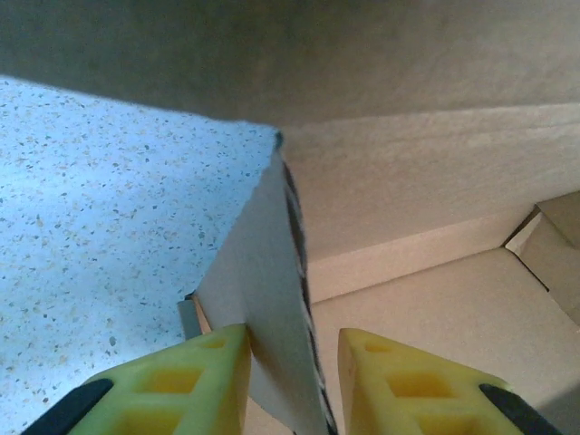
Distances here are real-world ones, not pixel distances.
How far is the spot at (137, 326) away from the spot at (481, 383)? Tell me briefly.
Best guess: 0.202 m.

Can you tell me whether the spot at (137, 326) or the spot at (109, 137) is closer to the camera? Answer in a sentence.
It's the spot at (137, 326).

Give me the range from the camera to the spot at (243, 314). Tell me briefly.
Around 0.100 m.

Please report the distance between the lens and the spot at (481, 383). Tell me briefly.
Roughly 0.062 m from the viewpoint.

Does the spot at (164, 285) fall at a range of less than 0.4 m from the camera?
yes

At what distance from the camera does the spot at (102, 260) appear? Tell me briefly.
Roughly 0.226 m from the viewpoint.

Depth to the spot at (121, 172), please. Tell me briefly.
Around 0.256 m.

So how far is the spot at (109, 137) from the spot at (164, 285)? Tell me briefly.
0.124 m or so.

